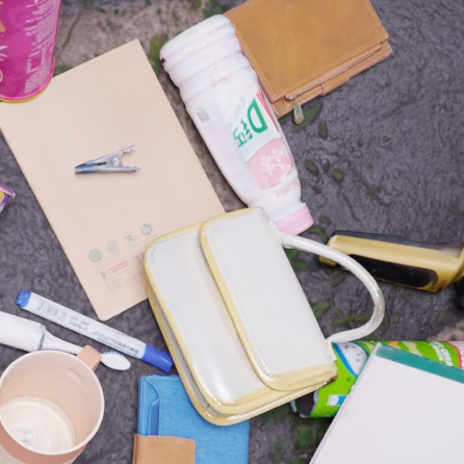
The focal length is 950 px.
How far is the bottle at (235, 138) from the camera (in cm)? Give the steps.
Endpoints: (189, 27), (294, 234)
Actual size ≈ 20.2 cm
Apparent size = √((294 − 189)² + (234 − 27)²) = 232 px
Distance from the camera = focal length × actual size / apparent size = 950 × 20.2 / 232 = 82.7 cm
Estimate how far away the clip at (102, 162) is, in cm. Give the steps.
Endpoints: (74, 171), (134, 145)
Actual size ≈ 5.6 cm
Apparent size = √((134 − 74)² + (171 − 145)²) = 65 px
Distance from the camera = focal length × actual size / apparent size = 950 × 5.6 / 65 = 81.8 cm
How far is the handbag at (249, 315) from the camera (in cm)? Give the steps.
Endpoints: (174, 364), (375, 280)
Actual size ≈ 17.9 cm
Apparent size = √((375 − 174)² + (364 − 280)²) = 218 px
Distance from the camera = focal length × actual size / apparent size = 950 × 17.9 / 218 = 78.0 cm
